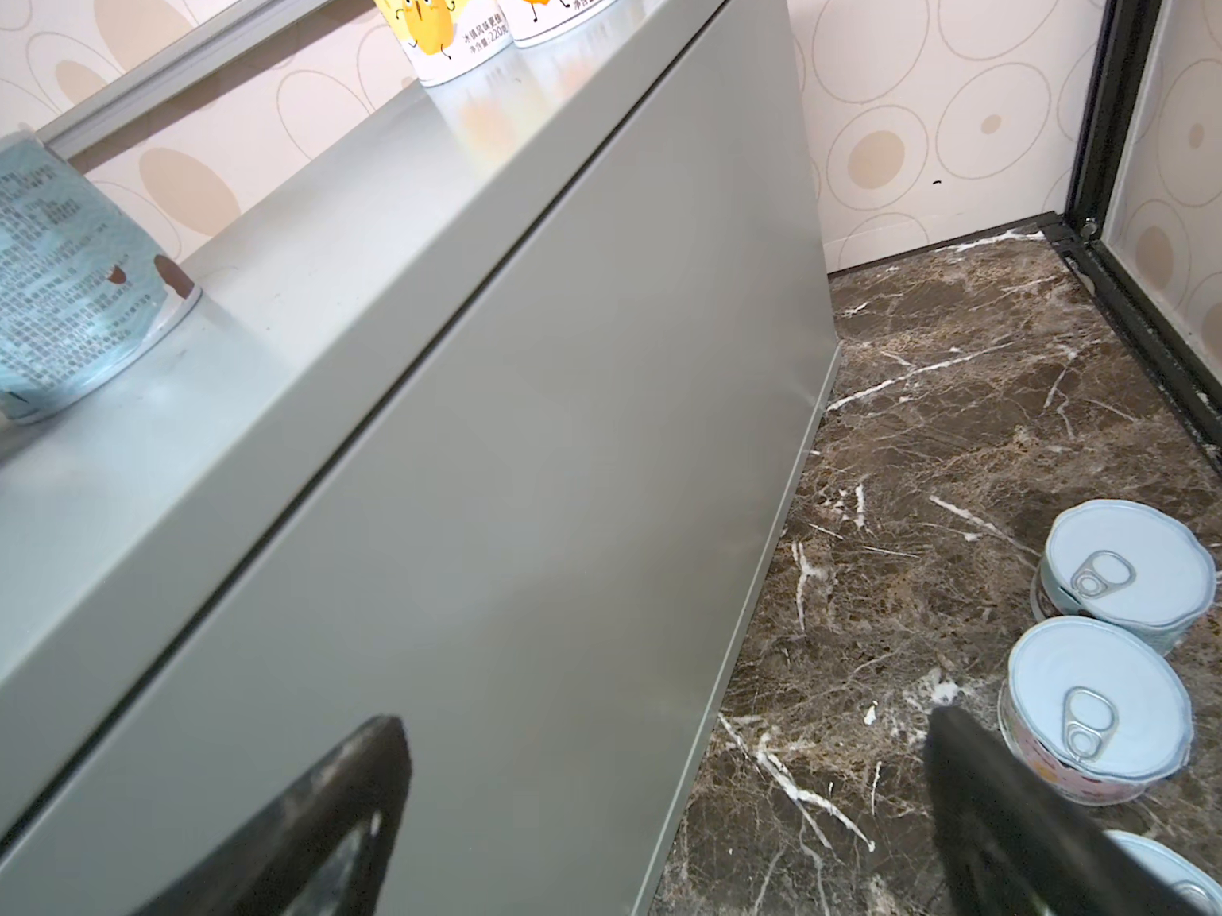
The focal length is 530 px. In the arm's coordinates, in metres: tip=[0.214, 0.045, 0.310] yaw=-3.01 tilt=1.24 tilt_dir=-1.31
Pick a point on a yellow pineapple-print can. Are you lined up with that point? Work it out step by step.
Yellow pineapple-print can: pixel (440, 10)
Going straight down, the gripper lands at: (848, 892)
Gap right in the image ≈ -0.096 m
Gap up in the image ≈ 0.325 m
Image right, in the arm's axes = (cos(yaw), sin(yaw)) = (cos(-3.01), sin(-3.01)) = (-0.991, -0.131)
Image up, in the arm's axes = (-sin(yaw), cos(yaw)) = (0.131, -0.991)
Move = gap right × image right + gap up × image up = -0.096 × (-0.991, -0.131) + 0.325 × (0.131, -0.991) = (0.138, -0.309) m
Goal = tip + move = (0.214, 0.045) + (0.138, -0.309) = (0.352, -0.264) m
Length of the move = √(0.138² + (-0.309)²) = 0.338 m
Lined up (within 0.02 m)? 0.338 ≥ 0.02, so no
